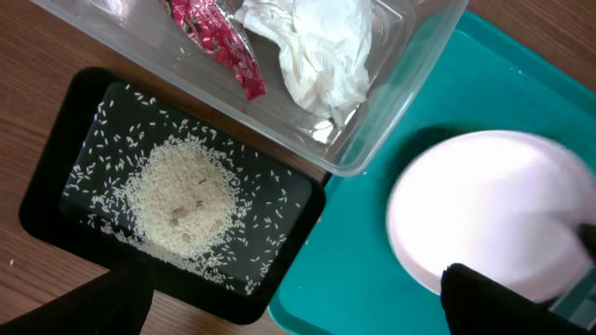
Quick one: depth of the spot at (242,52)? 28.8 centimeters
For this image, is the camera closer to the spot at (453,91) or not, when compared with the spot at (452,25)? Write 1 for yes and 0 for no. 0
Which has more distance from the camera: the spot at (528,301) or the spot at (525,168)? the spot at (525,168)
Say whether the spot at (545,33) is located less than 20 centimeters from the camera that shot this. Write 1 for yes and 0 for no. 0
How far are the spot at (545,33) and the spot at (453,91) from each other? 12.0 centimeters
